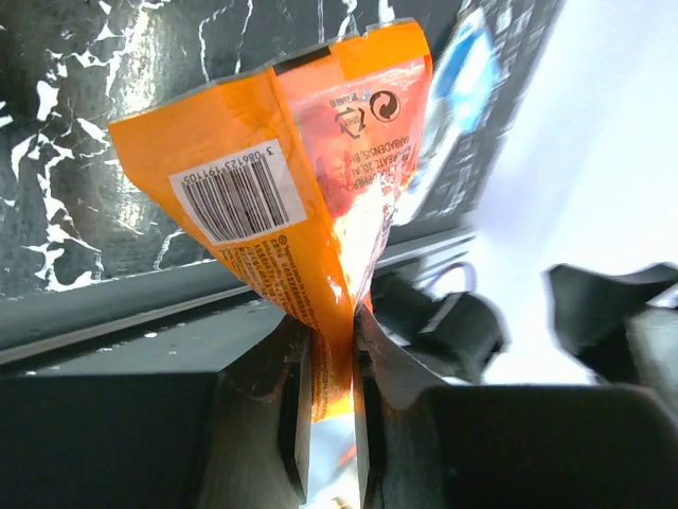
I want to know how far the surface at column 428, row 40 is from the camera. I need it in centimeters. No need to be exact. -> 34cm.
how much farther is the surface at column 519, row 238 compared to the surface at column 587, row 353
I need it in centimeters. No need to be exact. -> 40cm.
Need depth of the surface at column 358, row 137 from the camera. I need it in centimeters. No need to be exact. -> 9cm.
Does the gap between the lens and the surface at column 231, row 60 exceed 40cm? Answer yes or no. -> No.
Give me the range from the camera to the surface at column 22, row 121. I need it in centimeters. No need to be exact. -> 15cm.
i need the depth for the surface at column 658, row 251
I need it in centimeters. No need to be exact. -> 58cm.
